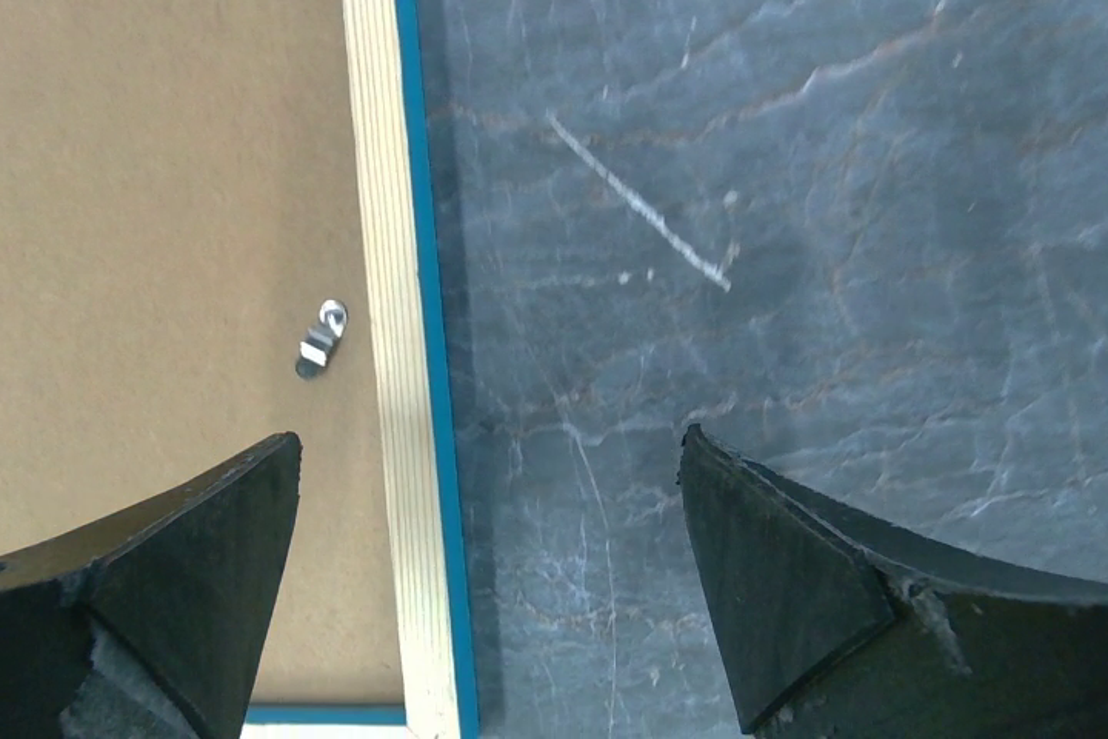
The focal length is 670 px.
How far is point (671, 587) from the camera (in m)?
0.184
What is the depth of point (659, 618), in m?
0.185
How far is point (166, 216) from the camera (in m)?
0.205
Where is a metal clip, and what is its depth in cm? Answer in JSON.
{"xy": [319, 345], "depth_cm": 19.7}
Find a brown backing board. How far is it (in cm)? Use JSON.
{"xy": [102, 188], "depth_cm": 20.9}
